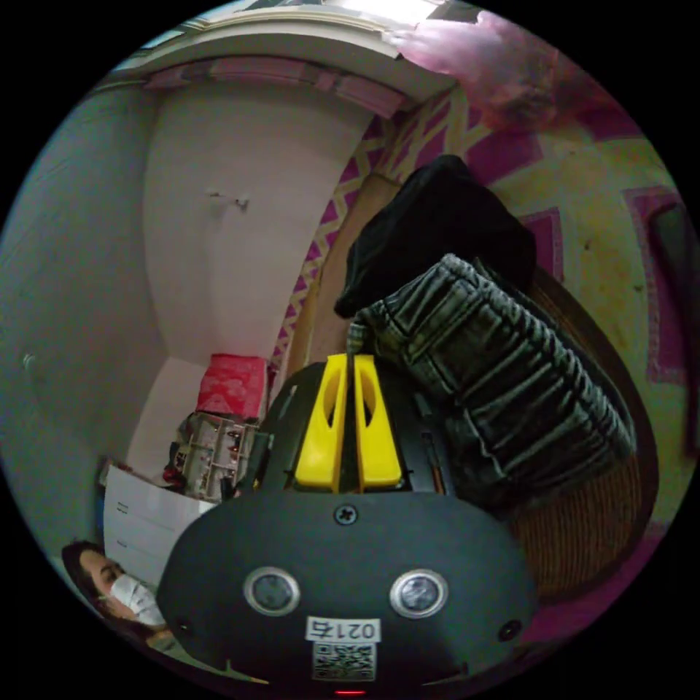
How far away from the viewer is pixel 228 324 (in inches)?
118.90

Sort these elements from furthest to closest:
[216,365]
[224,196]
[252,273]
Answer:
[216,365] > [252,273] > [224,196]

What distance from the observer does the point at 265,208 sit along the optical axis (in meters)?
1.799

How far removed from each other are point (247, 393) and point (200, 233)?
2.616m

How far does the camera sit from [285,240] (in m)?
2.122

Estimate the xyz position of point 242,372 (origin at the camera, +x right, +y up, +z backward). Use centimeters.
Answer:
(-200.4, -32.2, -348.1)

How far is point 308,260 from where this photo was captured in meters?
2.314

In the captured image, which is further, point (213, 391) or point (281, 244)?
point (213, 391)

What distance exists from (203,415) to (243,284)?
2439mm

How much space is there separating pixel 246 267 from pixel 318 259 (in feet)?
3.115

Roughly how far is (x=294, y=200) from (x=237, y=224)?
2.397 feet

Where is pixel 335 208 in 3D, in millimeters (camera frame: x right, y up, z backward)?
(-171, 1528, -1854)

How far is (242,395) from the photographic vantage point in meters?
3.304

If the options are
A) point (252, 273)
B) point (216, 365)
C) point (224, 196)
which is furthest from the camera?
point (216, 365)

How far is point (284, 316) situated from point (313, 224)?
1421 mm

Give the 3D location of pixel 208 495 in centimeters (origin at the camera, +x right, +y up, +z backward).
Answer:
(-232.5, -225.7, -240.9)

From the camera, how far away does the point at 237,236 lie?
6.553 ft

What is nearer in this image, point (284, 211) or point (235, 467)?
point (284, 211)

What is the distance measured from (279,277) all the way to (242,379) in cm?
201.5

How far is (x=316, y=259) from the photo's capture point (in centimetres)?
231.2

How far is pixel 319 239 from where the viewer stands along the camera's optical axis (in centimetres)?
211.8

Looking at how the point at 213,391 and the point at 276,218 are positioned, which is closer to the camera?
the point at 276,218

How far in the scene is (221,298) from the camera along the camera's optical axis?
262.8 centimetres
